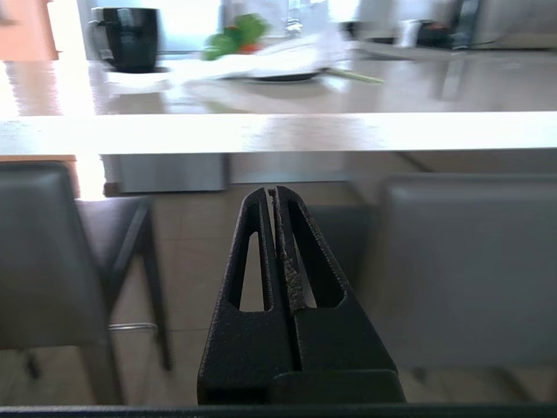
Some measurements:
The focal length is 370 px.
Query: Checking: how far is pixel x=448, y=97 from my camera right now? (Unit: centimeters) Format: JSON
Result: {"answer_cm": 45.1}
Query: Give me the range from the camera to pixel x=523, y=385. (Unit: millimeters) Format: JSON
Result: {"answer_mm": 1153}
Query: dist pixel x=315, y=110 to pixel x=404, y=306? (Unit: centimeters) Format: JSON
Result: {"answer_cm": 25.4}
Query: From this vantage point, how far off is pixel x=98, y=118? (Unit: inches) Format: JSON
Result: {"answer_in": 13.6}
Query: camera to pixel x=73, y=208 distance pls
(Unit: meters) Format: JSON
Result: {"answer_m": 0.413}
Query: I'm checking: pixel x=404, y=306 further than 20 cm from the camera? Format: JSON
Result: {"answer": true}
